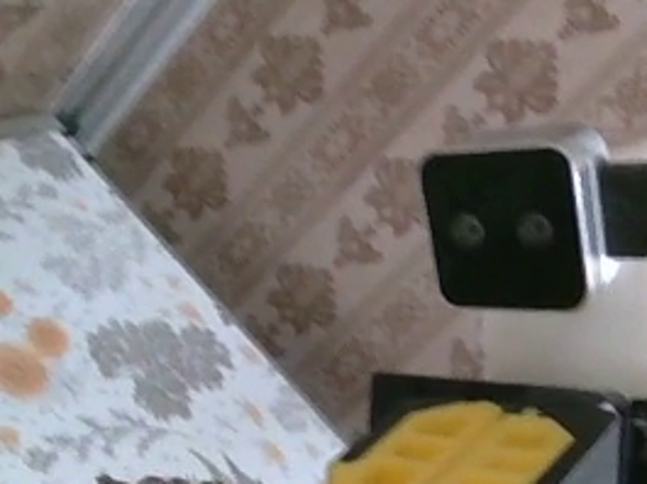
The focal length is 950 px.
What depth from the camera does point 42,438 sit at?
1.920 feet

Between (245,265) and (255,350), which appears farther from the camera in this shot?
(245,265)

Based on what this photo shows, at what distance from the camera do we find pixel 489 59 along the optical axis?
0.73 metres

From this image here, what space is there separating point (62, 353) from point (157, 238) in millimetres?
182

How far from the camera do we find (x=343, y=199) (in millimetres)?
813

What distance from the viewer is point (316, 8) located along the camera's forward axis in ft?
2.57

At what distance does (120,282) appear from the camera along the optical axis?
0.73 meters

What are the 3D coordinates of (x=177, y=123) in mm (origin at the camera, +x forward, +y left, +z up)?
(862, 129, 105)

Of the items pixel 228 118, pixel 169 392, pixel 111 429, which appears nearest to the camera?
pixel 111 429

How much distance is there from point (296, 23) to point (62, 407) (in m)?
0.37

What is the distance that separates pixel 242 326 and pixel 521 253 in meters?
0.59

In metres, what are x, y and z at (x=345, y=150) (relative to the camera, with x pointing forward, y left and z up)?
(0.802, -0.019, 0.077)

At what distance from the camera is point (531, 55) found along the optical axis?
722 mm

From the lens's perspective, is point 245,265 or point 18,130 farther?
point 245,265

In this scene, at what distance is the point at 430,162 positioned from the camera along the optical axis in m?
0.23

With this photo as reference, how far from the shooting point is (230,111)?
2.747ft

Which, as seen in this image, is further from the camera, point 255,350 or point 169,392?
point 255,350

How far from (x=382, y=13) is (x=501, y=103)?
121 mm

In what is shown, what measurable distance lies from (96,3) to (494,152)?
2.034 feet

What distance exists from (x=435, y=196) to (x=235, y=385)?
526 mm

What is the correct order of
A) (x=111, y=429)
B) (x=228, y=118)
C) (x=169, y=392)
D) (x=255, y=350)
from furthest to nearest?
1. (x=228, y=118)
2. (x=255, y=350)
3. (x=169, y=392)
4. (x=111, y=429)

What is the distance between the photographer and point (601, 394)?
0.687 feet

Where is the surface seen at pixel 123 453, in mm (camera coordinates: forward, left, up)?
(617, 127, -135)
